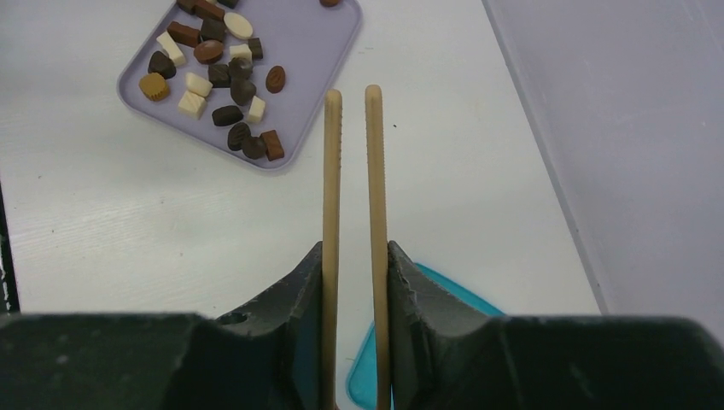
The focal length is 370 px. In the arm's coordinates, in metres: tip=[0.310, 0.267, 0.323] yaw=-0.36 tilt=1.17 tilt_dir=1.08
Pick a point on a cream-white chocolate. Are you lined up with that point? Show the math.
Cream-white chocolate: pixel (200, 85)
Where the gripper would land if lowered straight down: (279, 286)
Offset right in the picture: about -0.110 m
Offset up in the picture: about 0.230 m
Picture right, in the arm's axes = (cos(yaw), sin(yaw)) = (cos(-0.36), sin(-0.36)) = (0.936, -0.352)
Picture up, in the arm's axes = (-sin(yaw), cos(yaw)) = (0.352, 0.936)
Move = offset right * picture right + offset up * picture up = -0.110 * (0.936, -0.352) + 0.230 * (0.352, 0.936) = (-0.022, 0.254) m
Goal = tip + move = (0.310, 0.267) + (-0.022, 0.254) = (0.288, 0.521) m
Distance to move = sqrt((-0.022)^2 + 0.254^2) = 0.255 m
Lined up (within 0.02 m)? 0.255 >= 0.02, so no
